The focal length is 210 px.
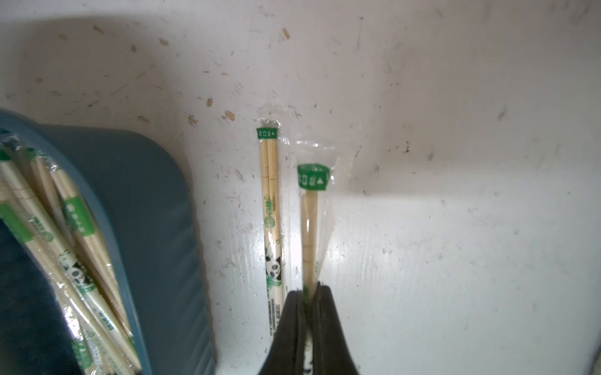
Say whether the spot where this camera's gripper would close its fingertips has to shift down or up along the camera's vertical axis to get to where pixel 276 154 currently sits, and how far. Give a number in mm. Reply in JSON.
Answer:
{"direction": "up", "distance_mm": 68}

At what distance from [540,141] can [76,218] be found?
300 millimetres

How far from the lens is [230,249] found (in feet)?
0.50

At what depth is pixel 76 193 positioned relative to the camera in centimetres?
14.6

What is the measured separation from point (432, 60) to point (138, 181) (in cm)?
16.3

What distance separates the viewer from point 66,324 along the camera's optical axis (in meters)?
0.17

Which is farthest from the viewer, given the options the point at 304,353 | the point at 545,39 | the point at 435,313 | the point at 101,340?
the point at 101,340

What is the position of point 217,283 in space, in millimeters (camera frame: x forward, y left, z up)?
(159, 66, -71)

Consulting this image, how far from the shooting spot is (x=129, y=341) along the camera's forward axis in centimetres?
17.8

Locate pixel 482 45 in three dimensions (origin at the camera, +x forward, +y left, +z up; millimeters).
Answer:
(111, -94, 69)

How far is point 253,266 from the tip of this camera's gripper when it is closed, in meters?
0.07

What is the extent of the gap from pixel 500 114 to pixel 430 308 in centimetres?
12.5

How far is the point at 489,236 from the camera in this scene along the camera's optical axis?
5.28 inches

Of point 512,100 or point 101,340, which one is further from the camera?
point 101,340

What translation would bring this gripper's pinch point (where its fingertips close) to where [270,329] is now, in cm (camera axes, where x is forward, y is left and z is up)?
(6.8, 2.7, -5.5)

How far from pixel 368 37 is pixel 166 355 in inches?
7.59

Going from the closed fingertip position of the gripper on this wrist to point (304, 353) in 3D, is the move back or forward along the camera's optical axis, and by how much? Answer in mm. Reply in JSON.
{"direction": "back", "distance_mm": 27}

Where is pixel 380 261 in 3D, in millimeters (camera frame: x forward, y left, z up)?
(144, -52, -50)

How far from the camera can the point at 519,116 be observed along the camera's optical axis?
11.7cm

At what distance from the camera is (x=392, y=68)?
0.384ft

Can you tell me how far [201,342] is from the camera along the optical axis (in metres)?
0.15

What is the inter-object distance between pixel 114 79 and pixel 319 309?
170mm

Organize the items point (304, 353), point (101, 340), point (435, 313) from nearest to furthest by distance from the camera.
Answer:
point (304, 353) < point (435, 313) < point (101, 340)

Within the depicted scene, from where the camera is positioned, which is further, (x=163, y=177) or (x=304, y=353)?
(x=163, y=177)

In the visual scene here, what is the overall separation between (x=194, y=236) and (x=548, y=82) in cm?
23.0

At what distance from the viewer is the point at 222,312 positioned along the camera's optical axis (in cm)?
16.5

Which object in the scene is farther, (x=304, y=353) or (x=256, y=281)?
(x=256, y=281)
